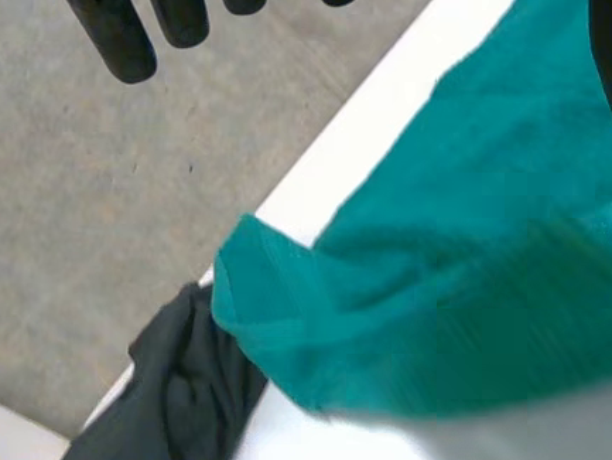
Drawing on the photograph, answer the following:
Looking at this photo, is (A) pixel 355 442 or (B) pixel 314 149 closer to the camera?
(A) pixel 355 442

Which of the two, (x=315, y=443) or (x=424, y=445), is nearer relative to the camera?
(x=424, y=445)

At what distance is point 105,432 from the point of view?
42.7 centimetres

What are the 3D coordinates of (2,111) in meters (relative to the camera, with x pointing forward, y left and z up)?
(0.638, 0.339, 0.134)

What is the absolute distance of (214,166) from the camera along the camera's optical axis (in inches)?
28.28

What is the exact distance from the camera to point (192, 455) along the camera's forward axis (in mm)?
349

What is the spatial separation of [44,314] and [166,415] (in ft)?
1.343

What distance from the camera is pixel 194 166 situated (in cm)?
71.1

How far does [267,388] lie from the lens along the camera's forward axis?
406 millimetres

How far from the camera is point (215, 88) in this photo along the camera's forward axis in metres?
0.698

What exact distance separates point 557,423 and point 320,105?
0.586 m

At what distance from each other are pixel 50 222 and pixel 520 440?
60.5 centimetres

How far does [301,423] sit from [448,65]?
1.197 feet

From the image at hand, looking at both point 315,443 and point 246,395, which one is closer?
point 315,443

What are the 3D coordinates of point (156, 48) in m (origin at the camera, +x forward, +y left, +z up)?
(0.668, 0.179, 0.218)

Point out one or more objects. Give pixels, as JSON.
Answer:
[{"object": "towel", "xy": [488, 282]}]

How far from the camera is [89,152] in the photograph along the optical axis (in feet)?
2.207

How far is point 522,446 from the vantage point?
22.1 centimetres
